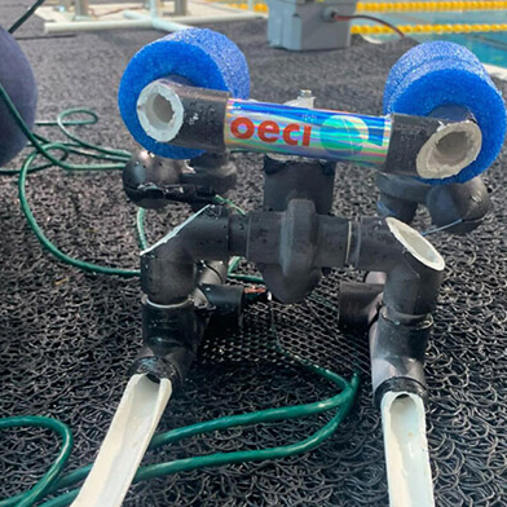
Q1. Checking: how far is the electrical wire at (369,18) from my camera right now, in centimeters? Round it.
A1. It's about 292 centimeters away.

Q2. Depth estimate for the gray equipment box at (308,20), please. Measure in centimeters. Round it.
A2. About 292 centimeters.

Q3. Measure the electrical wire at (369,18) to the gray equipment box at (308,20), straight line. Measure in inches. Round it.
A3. They're about 7 inches apart.

